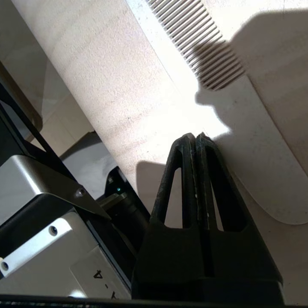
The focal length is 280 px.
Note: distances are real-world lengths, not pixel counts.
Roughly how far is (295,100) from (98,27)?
0.313 feet

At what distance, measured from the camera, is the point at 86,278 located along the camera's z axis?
0.892 feet

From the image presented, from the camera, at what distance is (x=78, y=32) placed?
0.14 meters

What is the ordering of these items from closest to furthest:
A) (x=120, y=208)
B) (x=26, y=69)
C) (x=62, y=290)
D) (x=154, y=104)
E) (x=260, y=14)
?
(x=260, y=14), (x=154, y=104), (x=62, y=290), (x=120, y=208), (x=26, y=69)

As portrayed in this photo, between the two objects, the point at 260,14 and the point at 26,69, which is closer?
the point at 260,14

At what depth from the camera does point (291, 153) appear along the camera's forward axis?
106mm

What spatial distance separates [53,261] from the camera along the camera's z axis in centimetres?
25.8

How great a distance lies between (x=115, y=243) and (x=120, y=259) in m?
0.02

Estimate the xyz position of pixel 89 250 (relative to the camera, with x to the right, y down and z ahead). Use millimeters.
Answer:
(-68, 101, 295)

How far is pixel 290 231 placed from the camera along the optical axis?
4.42 inches

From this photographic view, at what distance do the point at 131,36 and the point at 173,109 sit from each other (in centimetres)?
3.8

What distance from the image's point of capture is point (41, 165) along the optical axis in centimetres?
31.0

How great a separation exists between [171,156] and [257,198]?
1.68 inches

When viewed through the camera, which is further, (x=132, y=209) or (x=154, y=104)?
(x=132, y=209)

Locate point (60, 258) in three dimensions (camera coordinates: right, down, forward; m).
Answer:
(-0.088, 0.098, 0.264)

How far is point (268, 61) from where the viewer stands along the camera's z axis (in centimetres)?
10.3

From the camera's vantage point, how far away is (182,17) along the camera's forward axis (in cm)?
11.3

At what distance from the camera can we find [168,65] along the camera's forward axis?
12.1 cm

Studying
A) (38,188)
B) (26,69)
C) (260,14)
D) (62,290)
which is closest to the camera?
(260,14)

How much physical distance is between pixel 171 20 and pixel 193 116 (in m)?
0.04

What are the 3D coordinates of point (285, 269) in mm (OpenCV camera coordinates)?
(57, 50, 116)

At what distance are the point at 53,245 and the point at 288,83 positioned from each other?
0.814 ft

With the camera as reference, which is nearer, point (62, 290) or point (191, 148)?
point (191, 148)
